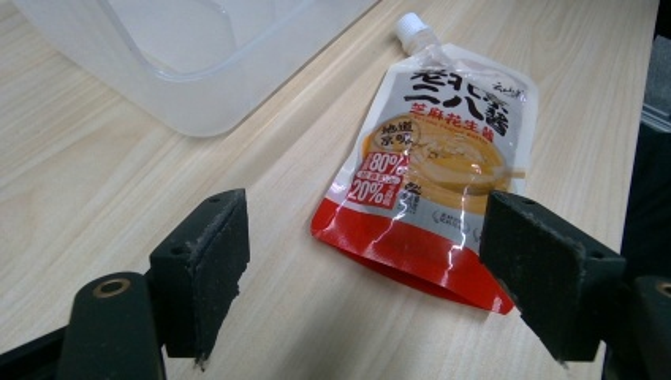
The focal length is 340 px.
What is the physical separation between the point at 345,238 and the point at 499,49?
0.613 feet

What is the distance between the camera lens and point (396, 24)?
224 millimetres

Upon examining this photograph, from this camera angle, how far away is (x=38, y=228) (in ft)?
0.49

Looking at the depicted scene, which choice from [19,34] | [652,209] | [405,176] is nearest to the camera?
[405,176]

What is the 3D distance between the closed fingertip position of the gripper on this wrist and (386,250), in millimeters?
37

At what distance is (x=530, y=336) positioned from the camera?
0.15 m

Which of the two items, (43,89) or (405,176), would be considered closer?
(405,176)

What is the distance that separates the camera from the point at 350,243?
0.15 meters

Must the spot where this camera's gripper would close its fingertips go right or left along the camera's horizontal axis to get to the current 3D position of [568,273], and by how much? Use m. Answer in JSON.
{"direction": "right", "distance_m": 0.031}

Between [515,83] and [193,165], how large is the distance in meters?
0.20

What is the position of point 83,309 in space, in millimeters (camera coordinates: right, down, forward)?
(-45, 21, 60)

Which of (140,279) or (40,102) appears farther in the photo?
(40,102)

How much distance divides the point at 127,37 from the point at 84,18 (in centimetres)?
2.6

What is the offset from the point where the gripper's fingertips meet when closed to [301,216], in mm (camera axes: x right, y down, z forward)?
(-26, 5, 51)

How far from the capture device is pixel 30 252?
5.69 inches

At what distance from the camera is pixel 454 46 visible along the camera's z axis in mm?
225

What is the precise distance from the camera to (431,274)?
13.9 centimetres

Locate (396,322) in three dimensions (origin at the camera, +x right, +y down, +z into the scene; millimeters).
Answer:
(26, 56, 145)

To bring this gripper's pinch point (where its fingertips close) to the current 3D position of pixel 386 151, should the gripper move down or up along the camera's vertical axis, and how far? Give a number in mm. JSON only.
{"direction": "up", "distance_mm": 27}

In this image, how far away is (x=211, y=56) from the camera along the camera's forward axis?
0.582ft

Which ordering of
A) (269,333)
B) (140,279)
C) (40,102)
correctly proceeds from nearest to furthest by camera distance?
1. (140,279)
2. (269,333)
3. (40,102)

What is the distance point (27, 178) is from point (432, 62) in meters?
0.22

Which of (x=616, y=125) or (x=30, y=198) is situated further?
(x=616, y=125)

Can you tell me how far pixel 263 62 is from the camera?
0.523ft

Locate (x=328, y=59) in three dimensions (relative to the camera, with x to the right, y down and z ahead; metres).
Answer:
(-0.005, -0.084, 0.219)

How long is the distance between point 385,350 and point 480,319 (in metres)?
0.04

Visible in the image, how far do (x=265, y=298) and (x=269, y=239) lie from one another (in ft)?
0.09
